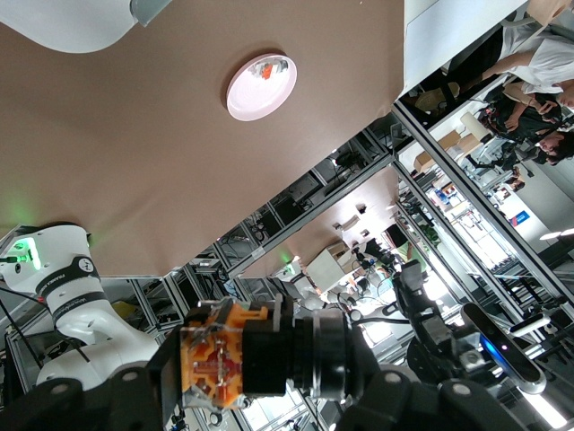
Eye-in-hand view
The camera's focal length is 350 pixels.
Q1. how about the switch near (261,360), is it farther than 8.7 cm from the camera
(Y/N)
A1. Y

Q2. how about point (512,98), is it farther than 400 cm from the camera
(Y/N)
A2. N

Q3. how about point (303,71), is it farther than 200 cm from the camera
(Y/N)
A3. N

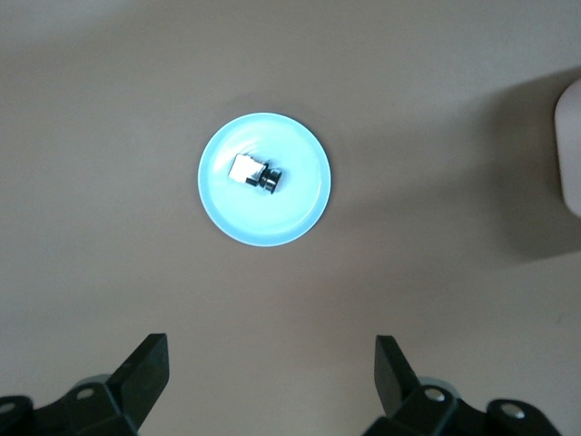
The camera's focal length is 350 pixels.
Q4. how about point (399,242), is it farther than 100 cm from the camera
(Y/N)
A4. N

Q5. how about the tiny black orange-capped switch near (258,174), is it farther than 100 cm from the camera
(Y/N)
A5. N

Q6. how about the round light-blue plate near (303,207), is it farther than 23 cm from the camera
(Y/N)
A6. Y

